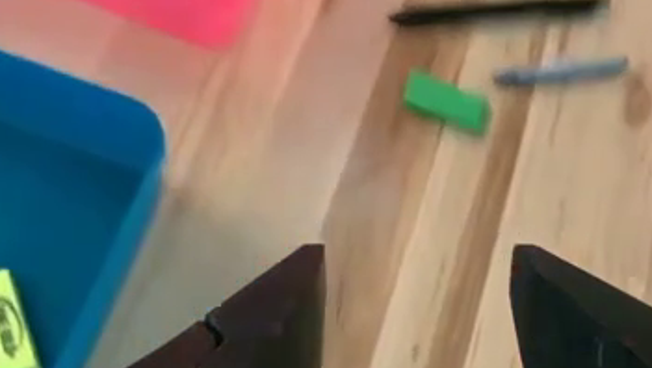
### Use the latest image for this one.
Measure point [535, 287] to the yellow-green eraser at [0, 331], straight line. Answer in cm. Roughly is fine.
About 24 cm

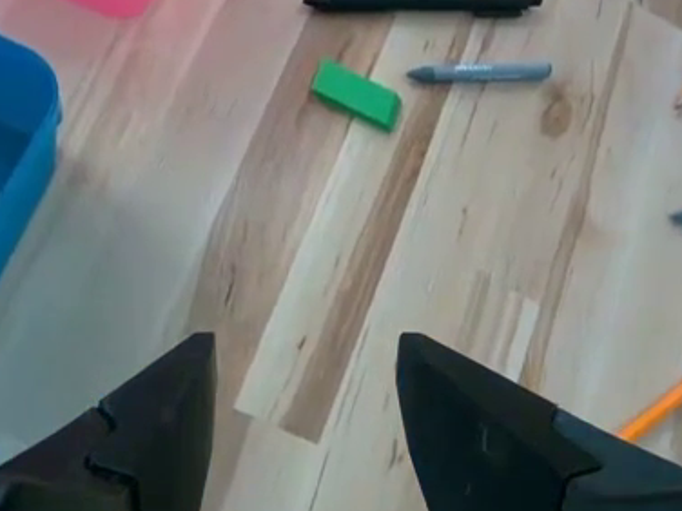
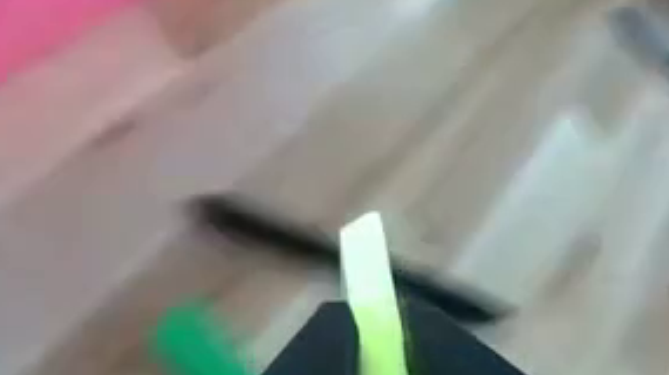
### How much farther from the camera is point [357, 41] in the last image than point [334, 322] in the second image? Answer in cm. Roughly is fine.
5 cm

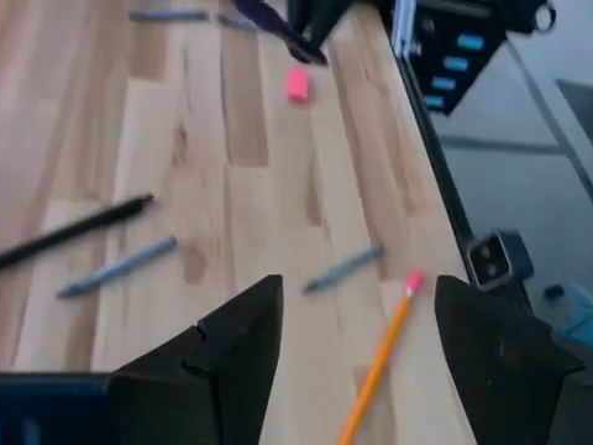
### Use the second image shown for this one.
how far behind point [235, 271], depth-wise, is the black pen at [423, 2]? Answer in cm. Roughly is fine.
About 6 cm

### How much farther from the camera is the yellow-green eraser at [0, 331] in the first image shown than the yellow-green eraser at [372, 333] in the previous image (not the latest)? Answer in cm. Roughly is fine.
17 cm

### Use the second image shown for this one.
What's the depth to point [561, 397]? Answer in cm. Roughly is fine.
About 32 cm

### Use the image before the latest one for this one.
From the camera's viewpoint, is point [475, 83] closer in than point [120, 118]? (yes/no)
No

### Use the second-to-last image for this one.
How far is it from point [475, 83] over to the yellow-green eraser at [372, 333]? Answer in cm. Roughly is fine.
About 30 cm

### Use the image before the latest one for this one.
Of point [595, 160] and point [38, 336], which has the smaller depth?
Point [38, 336]

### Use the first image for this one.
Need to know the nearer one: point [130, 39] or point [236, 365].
Point [236, 365]

